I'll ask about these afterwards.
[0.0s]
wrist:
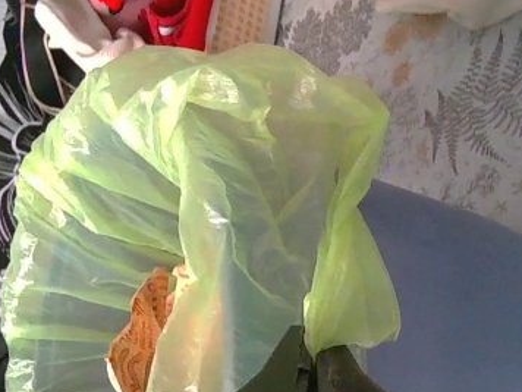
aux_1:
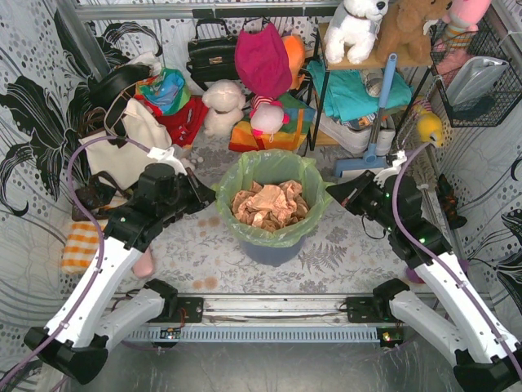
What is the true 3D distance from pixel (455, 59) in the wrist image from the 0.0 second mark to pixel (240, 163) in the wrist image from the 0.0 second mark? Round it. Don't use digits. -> Thirty-six centimetres.
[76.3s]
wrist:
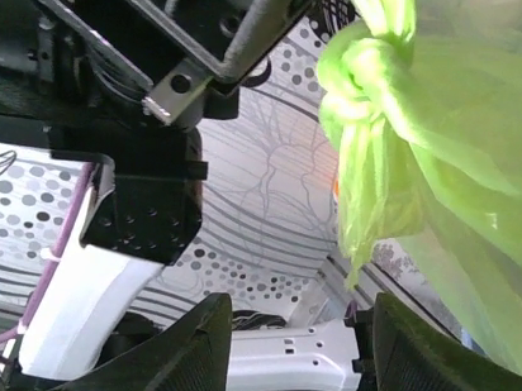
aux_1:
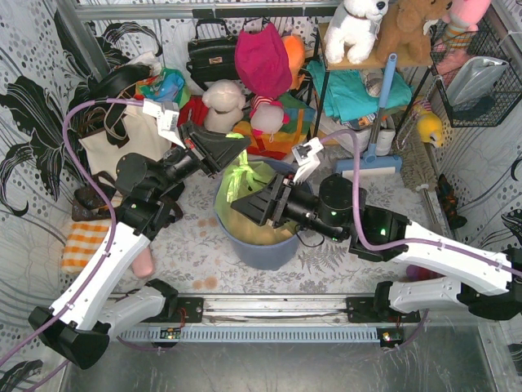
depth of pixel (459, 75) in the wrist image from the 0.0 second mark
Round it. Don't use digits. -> Forty-six centimetres.
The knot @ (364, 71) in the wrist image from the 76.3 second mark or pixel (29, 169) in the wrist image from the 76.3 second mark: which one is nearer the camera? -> The knot @ (364, 71) in the wrist image from the 76.3 second mark.
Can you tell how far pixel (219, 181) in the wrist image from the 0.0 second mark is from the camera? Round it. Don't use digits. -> Fifteen centimetres.
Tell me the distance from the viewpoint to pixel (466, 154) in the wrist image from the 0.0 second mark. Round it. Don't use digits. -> Forty-three centimetres.
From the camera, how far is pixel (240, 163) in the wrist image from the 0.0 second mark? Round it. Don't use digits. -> Sixteen centimetres.
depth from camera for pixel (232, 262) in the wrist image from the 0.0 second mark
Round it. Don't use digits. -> Fifteen centimetres.
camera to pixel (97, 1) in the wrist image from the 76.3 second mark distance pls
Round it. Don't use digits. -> Fifteen centimetres.
